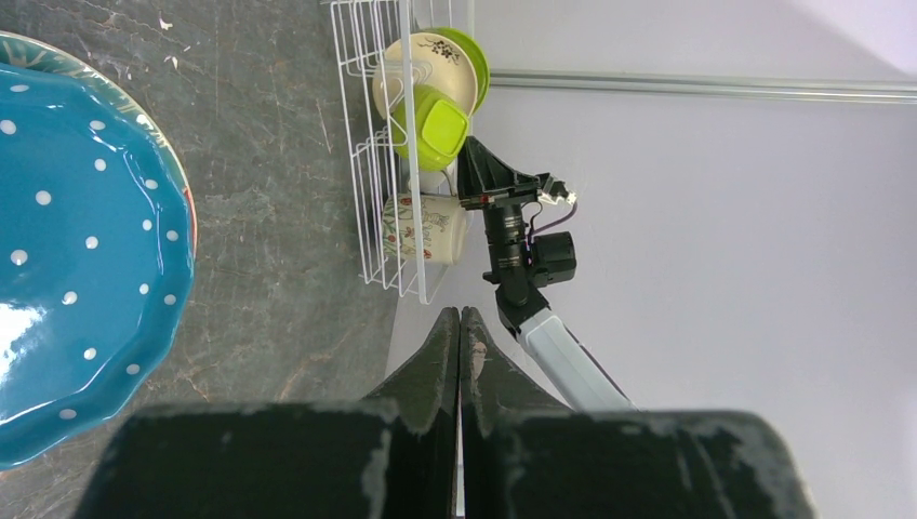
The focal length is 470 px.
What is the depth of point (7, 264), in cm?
23.3
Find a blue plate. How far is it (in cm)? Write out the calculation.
Pixel: (96, 222)
Edges: (97, 93), (97, 424)
Span in the image = 424 - 93 = 331 px
Physical span ≈ 19.1 cm
Distance = focal length * physical span / span in the image = 470 * 19.1 / 331 = 27.1 cm
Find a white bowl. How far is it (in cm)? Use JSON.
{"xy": [443, 69], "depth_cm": 66.5}
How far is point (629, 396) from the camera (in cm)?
82.3
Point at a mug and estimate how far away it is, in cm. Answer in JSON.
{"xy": [443, 213], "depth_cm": 68.9}
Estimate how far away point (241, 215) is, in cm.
43.6
